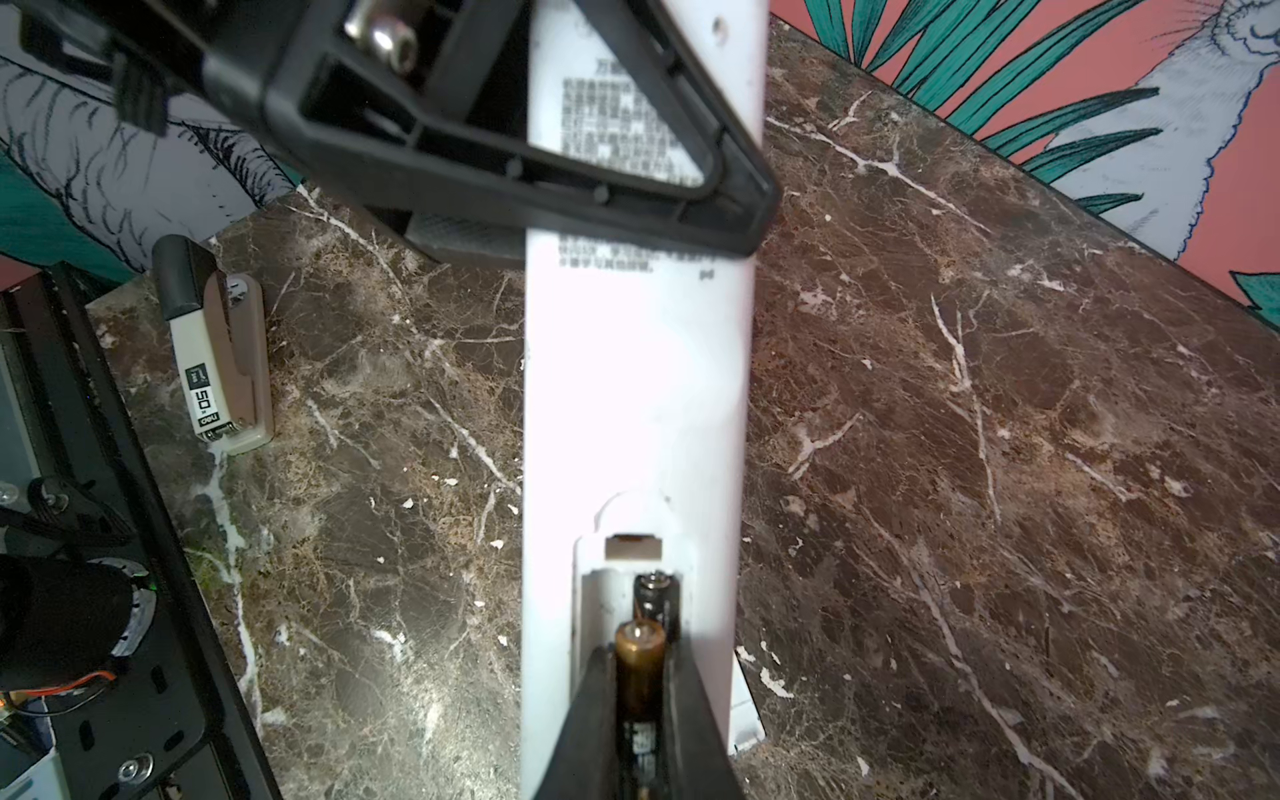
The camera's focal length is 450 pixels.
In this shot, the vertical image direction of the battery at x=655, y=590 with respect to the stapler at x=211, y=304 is down.
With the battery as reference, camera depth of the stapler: farther.
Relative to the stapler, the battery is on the right in the image.
